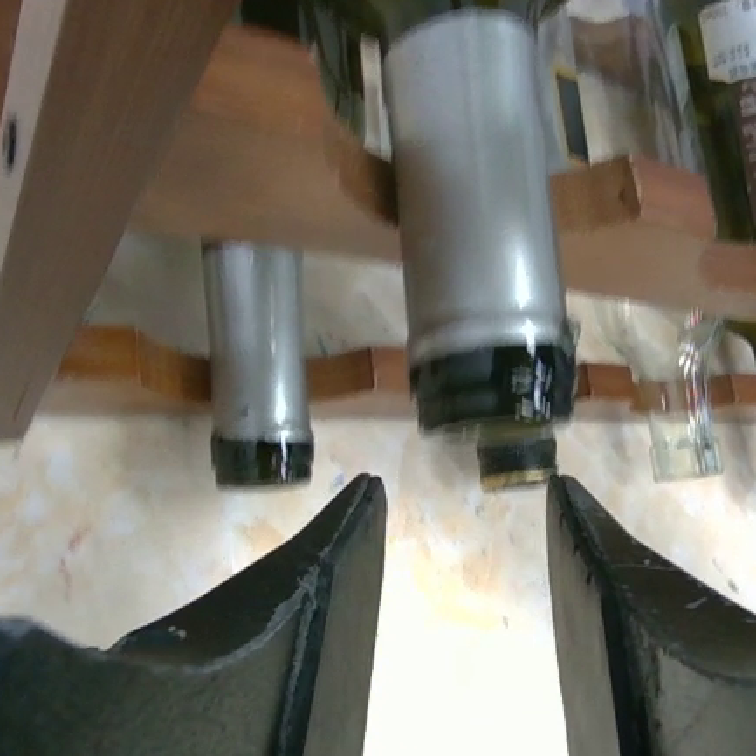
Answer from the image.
Operator: To reach the wine bottle near 732,16 in this image, which way should the rack near 161,130 go vertically?
Robot: Up.
Operator: Which direction, right or left, would a robot push the wine bottle near 732,16 to get it to the rack near 161,130?
Robot: Left.
Operator: Quick check: if the gripper pushes 620 millimetres straight ahead, do the fingertips go beyond the wine bottle near 732,16? Return a boolean.
Robot: True
Operator: is the rack near 161,130 closer to the camera than the wine bottle near 732,16 or farther? one word please
Robot: Closer.
